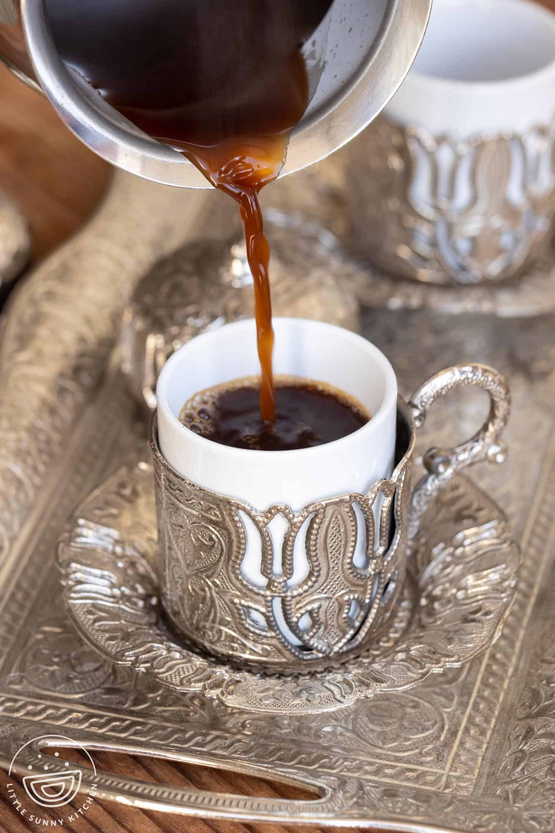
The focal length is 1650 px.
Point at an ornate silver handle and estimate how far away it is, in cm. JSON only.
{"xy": [485, 433], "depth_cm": 43.8}
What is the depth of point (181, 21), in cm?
41.5
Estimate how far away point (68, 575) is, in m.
0.441
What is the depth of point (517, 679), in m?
0.434
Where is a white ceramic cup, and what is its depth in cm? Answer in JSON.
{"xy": [286, 465], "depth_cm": 39.3}
